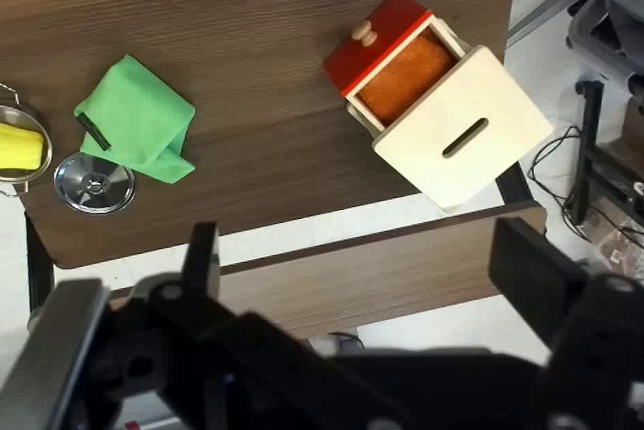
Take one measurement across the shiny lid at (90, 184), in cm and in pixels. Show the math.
True size ≈ 9.7 cm
Opposite edges: (54, 174), (132, 197)
Size in pixels = √((132 − 54)² + (197 − 174)²) = 81 px
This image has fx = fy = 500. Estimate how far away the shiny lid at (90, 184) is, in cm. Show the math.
Distance = focal length × true size / size in pixels = 500 × 9.7 / 81 = 59.9 cm
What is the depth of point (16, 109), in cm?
56.2
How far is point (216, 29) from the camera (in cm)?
54.8
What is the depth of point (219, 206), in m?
0.681
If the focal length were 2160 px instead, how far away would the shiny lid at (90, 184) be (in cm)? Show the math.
Distance = focal length × true size / size in pixels = 2160 × 9.7 / 81 = 258.7 cm
